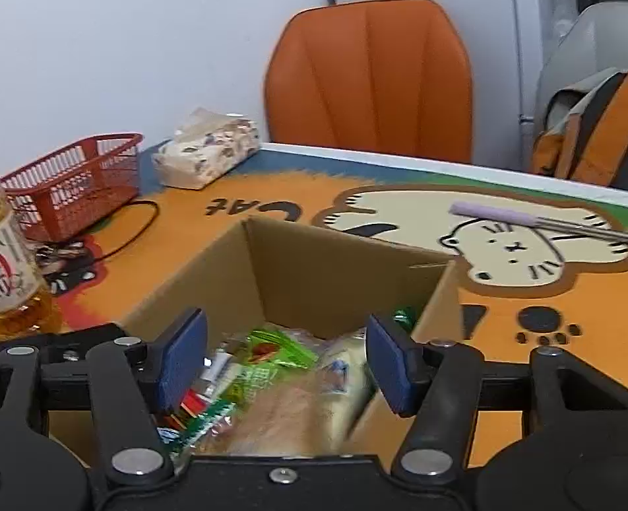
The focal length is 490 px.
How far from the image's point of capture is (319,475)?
5.9cm

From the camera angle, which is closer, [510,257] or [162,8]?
[510,257]

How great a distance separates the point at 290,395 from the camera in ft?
0.815

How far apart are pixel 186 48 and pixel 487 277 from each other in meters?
0.757

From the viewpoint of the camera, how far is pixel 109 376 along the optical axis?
0.263 ft

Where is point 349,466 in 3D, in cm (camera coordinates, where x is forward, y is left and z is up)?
(6.1, -0.5, -2.8)

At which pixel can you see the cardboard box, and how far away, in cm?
[339,268], 32.2 cm

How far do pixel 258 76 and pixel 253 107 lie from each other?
7.5 centimetres

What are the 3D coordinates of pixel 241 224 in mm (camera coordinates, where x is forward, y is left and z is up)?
(342, 51, 21)

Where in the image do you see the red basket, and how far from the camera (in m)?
[72, 182], 0.557 m

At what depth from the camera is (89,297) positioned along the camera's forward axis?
47.1cm

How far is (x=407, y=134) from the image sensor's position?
3.599 feet

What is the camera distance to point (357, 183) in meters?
0.595

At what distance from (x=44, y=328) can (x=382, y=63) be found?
3.069 ft

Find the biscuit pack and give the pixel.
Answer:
(296, 416)

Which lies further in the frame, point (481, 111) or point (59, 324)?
point (481, 111)

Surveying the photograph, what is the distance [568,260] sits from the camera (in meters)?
0.402

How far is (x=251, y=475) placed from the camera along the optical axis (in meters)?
0.059

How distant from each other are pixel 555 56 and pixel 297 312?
2.453 ft

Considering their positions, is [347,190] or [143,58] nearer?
[347,190]
